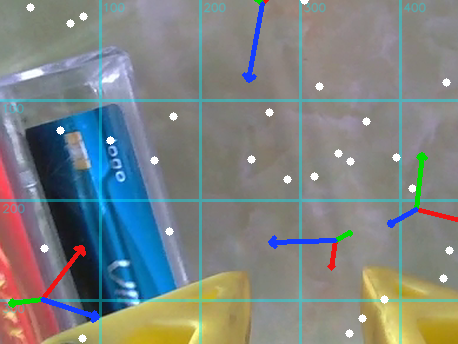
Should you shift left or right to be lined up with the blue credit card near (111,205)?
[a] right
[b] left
b
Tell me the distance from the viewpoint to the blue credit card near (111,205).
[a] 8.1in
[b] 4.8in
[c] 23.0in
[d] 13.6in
b
